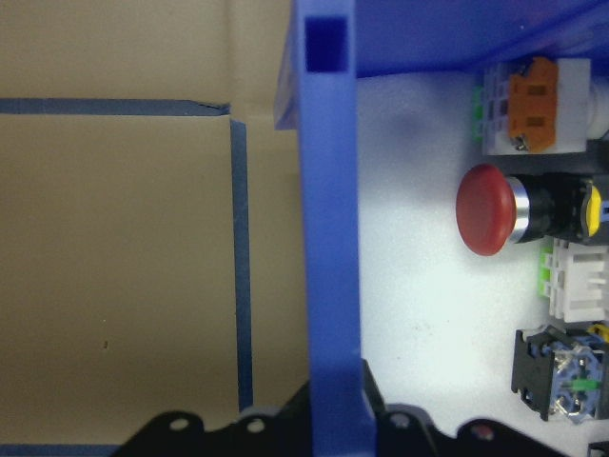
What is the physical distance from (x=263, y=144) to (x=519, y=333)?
0.213 metres

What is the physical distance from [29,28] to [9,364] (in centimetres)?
22.2

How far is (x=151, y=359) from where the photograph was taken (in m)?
0.299

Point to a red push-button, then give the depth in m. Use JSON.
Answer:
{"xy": [484, 209], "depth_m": 0.265}

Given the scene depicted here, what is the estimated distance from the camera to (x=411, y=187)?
283 millimetres

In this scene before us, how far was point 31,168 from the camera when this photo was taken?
28.2 cm

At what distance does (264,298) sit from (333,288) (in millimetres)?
203

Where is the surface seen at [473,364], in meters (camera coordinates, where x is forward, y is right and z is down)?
(0.304, 0.114, 0.094)

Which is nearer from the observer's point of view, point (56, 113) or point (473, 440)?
point (473, 440)

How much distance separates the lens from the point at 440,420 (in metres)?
0.310

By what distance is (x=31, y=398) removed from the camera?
30.6 centimetres

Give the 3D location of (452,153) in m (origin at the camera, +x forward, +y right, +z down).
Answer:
(0.281, 0.092, -0.047)

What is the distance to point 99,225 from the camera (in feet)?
0.936

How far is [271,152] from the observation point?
0.281 m

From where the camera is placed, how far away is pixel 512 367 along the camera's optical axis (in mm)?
304

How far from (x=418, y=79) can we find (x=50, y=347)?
0.302 m

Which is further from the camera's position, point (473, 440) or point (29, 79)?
point (29, 79)

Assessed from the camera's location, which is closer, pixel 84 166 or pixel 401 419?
pixel 401 419
